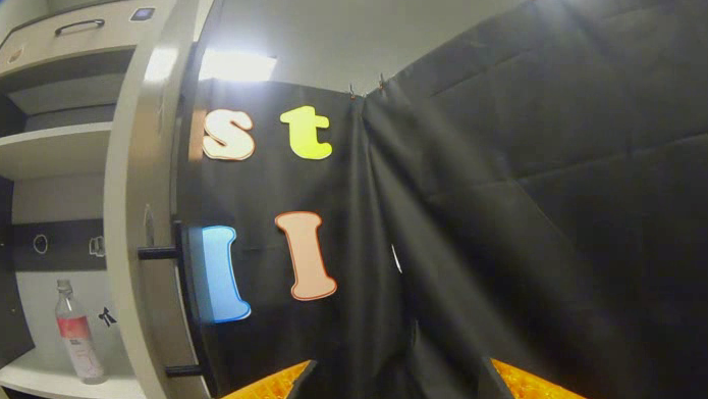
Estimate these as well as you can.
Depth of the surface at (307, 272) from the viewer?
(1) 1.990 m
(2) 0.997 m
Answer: (2) 0.997 m
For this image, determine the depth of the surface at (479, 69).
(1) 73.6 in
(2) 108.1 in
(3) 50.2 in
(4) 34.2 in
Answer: (4) 34.2 in
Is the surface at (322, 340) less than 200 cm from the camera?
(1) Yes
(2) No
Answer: (1) Yes
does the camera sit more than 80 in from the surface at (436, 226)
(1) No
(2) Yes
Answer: (1) No
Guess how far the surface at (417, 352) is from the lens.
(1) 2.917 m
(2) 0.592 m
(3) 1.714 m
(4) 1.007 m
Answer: (4) 1.007 m
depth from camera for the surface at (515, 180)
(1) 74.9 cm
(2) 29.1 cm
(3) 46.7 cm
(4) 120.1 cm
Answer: (1) 74.9 cm
